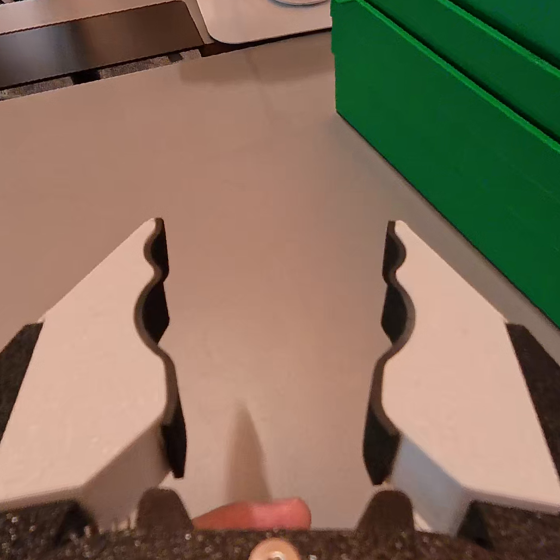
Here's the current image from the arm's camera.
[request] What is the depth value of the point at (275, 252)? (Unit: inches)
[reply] I'd estimate 11.4 in.
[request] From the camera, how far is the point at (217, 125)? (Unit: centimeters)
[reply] 35.9 cm or so.
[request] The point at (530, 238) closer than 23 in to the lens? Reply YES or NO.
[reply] YES.
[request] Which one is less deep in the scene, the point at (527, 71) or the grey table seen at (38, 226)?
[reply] The point at (527, 71) is closest.
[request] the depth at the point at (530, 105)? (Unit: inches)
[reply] About 7.8 in.
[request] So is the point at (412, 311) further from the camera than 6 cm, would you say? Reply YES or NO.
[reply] YES.
